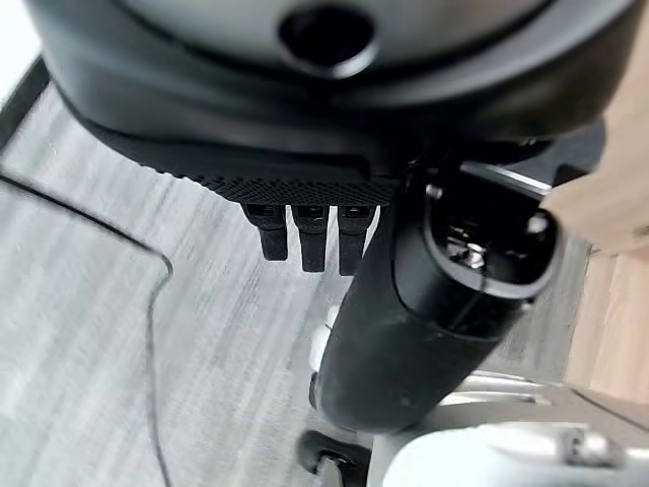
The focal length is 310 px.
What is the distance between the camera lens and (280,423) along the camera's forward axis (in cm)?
54.3

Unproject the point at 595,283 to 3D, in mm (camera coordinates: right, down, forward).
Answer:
(494, 54, 593)

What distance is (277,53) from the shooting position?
5.0 centimetres

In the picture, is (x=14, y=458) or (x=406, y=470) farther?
(x=14, y=458)

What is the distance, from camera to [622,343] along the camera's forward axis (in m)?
0.567

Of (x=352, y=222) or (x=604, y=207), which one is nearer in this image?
(x=352, y=222)

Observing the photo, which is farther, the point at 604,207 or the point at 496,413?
the point at 604,207

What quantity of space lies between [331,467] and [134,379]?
1.201 feet

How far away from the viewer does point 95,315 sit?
0.549 m

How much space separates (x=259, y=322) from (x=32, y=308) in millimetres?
394

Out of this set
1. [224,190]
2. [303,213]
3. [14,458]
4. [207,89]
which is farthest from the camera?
[14,458]

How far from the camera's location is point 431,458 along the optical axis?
0.318ft

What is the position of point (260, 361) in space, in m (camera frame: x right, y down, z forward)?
(-0.143, 0.193, 0.560)

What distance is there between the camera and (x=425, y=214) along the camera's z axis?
0.070 m

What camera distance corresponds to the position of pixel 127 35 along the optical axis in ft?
0.150

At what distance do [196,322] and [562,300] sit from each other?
2.371ft

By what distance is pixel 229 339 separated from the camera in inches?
22.17

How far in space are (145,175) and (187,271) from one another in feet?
0.697

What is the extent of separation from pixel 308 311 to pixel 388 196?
20.59 inches

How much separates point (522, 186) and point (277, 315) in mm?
552

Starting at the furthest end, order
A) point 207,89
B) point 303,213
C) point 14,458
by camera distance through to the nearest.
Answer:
point 14,458, point 303,213, point 207,89

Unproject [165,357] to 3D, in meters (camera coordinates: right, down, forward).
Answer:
(-0.307, 0.181, 0.547)

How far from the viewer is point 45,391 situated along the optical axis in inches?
20.37
